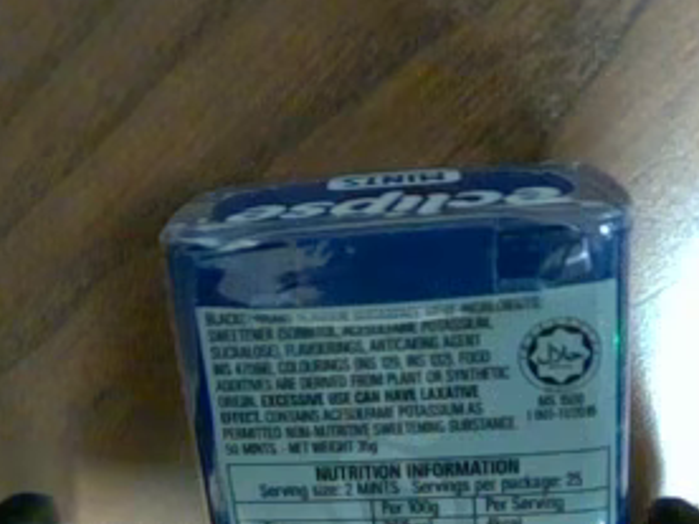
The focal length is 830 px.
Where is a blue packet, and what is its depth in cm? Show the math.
Pixel: (401, 297)
Opposite edges: (196, 434), (626, 434)
Size in the image = 626 − 196 = 430 px
Actual size ≈ 3.7 cm
Depth = focal length × actual size ÷ size in the image = 830 × 3.7 ÷ 430 = 7.1 cm
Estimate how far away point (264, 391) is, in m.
0.069
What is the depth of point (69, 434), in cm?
9.9
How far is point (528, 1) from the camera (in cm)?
8.0
